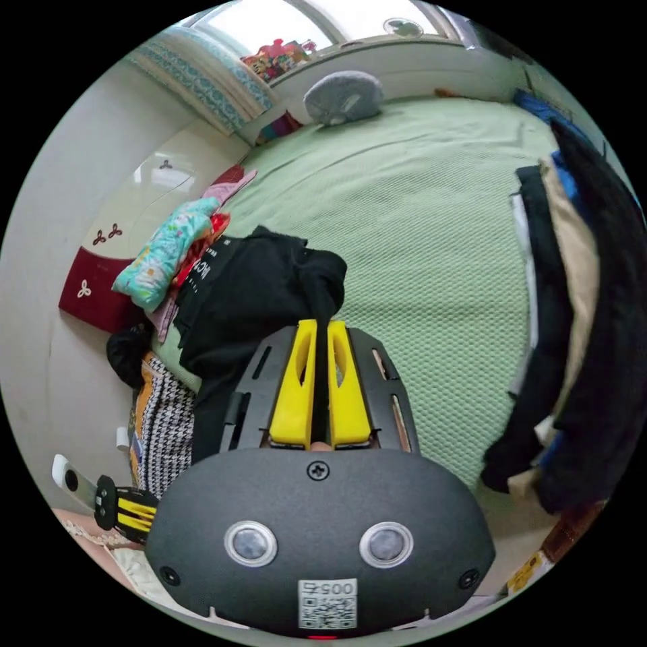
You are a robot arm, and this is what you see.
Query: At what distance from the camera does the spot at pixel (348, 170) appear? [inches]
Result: I'd say 16.7 inches.
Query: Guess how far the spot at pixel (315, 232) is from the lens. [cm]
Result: 38.6 centimetres or so.
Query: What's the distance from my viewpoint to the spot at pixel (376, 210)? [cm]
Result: It's 33.7 centimetres away.
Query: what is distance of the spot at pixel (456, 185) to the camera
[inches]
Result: Roughly 10.3 inches.
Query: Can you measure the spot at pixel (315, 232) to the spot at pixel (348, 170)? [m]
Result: They're about 0.256 metres apart.
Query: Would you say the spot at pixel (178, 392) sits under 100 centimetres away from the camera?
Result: yes
